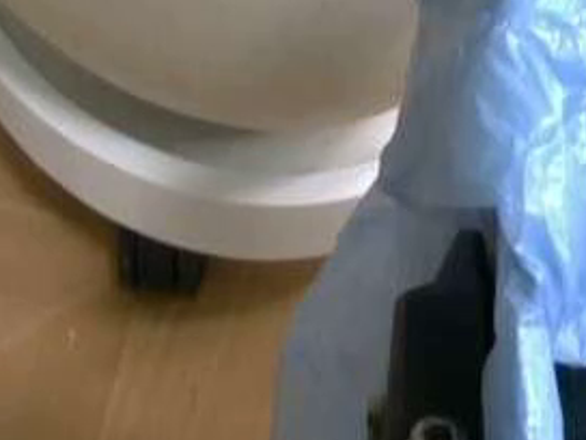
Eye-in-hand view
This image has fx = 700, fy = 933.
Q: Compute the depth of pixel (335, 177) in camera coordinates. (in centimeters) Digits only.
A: 37.5
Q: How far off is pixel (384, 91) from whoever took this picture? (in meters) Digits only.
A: 0.318
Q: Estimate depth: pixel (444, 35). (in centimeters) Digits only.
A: 10.8
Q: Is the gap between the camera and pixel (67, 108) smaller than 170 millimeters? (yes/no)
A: no
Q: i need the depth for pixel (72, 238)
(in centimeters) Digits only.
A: 47.7
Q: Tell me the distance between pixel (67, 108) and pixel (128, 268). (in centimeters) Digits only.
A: 9.2
